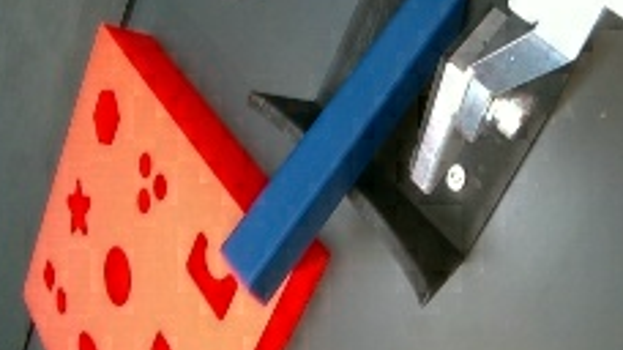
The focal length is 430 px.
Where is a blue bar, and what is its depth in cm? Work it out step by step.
Position in the image: (269, 241)
Edges: (322, 110), (375, 149)
Apparent size = √((375 - 322)² + (149 - 110)²) = 66 px
Real size ≈ 3.0 cm
Depth = focal length × real size / apparent size = 430 × 3.0 / 66 = 19.5 cm
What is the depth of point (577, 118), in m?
0.215
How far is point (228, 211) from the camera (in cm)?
27.4
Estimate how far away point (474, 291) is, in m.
0.241
